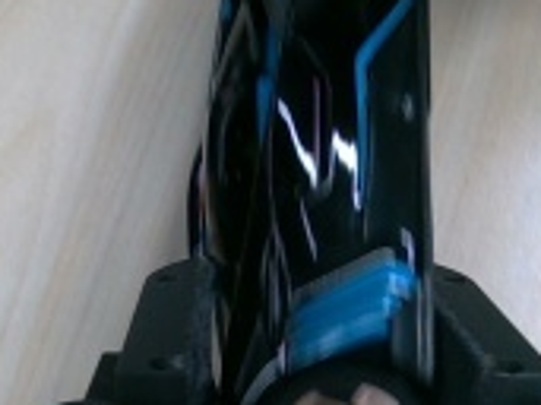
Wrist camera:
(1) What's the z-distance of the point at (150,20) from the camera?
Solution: approx. 18.2 cm
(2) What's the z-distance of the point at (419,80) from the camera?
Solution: approx. 8.3 cm
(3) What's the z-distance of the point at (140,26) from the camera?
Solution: approx. 18.1 cm
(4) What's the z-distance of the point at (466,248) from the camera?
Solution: approx. 15.3 cm
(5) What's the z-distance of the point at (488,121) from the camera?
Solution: approx. 16.7 cm
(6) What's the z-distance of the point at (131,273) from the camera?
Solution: approx. 15.3 cm
